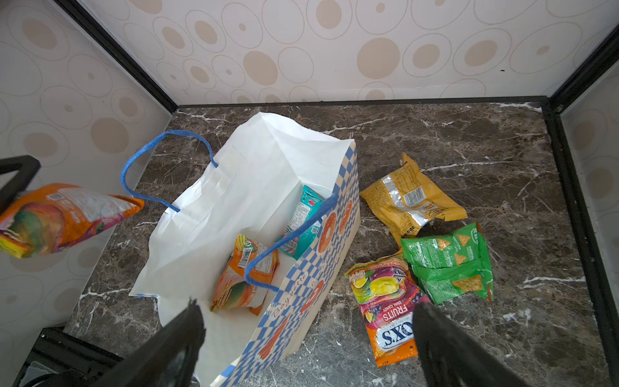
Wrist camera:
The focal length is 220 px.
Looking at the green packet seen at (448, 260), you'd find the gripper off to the left in this shot.
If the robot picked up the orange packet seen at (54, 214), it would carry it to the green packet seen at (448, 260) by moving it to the right in the frame.
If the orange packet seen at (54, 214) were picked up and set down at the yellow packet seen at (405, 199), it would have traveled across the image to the right.
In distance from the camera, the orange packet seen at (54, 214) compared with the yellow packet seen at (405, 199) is closer.
